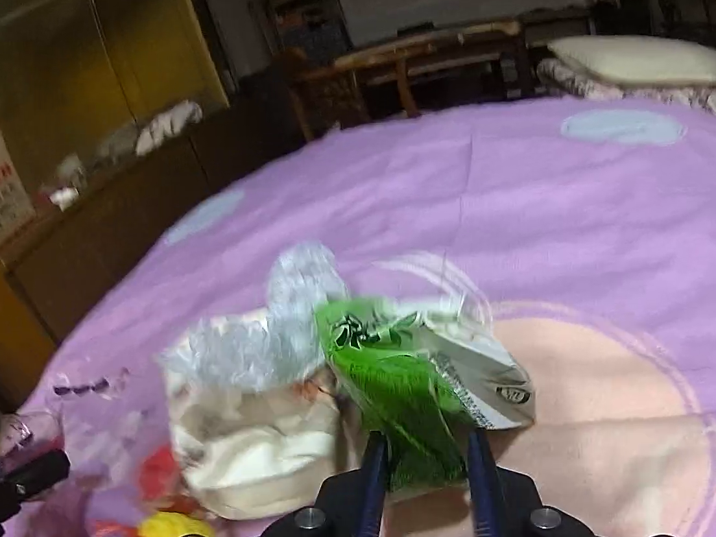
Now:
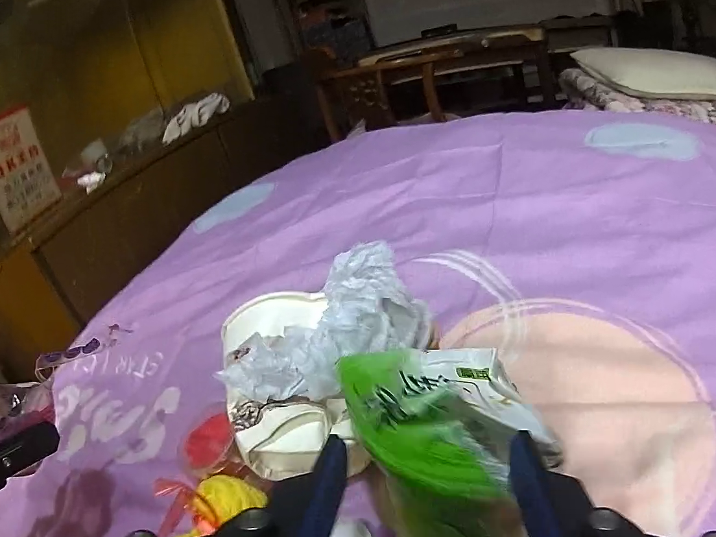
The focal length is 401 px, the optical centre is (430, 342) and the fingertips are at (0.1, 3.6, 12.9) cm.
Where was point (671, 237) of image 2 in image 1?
[654, 226]
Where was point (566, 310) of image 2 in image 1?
[538, 314]
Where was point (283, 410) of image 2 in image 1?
[228, 440]
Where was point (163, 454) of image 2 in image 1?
[126, 483]
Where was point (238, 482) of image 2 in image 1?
[181, 519]
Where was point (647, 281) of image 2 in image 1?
[629, 277]
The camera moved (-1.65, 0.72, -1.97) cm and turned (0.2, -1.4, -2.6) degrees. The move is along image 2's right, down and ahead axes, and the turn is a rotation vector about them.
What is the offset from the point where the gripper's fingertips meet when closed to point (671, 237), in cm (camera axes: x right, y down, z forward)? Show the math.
Same point in image 1: (654, 226)
Lens distortion: too large to triangulate
Depth ≈ 24.2 cm
Right of the camera ≈ 17.3 cm
Down from the camera ≈ -7.5 cm
Offset = (right, down, depth) - fingertips = (17.3, -7.5, 24.2) - (0.1, 3.6, 12.9) = (17.2, -11.1, 11.3) cm
Between the fingers? no
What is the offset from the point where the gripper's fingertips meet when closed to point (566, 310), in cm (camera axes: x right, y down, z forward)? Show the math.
Same point in image 1: (538, 314)
Lens distortion: too large to triangulate
Depth ≈ 21.4 cm
Right of the camera ≈ 7.6 cm
Down from the camera ≈ -1.8 cm
Offset = (right, down, depth) - fingertips = (7.6, -1.8, 21.4) - (0.1, 3.6, 12.9) = (7.5, -5.4, 8.5) cm
Between the fingers? no
